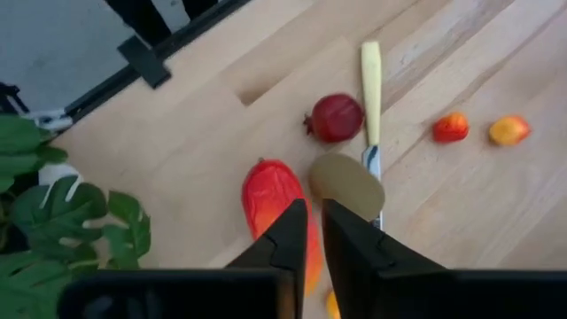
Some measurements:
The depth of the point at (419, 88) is 30.1 cm.
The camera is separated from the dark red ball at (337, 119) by 24.5 cm.
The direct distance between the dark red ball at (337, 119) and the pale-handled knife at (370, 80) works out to 7.2 cm.
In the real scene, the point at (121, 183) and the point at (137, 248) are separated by 9.0 cm, point to point.
